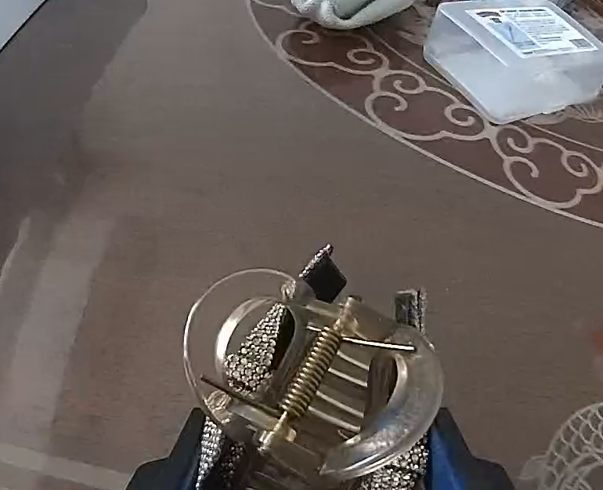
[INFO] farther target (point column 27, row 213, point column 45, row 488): Point column 27, row 213
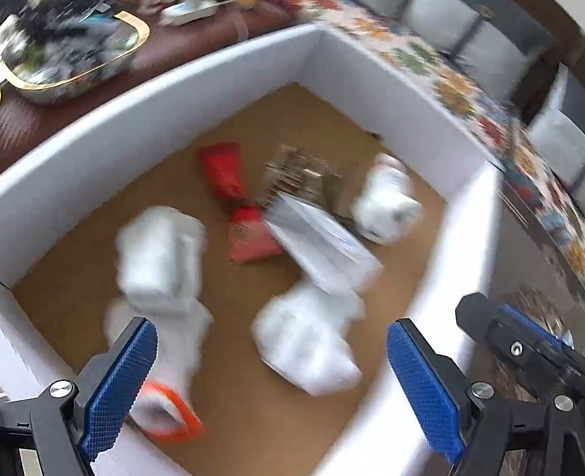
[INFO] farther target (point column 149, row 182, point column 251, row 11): Point column 251, row 11
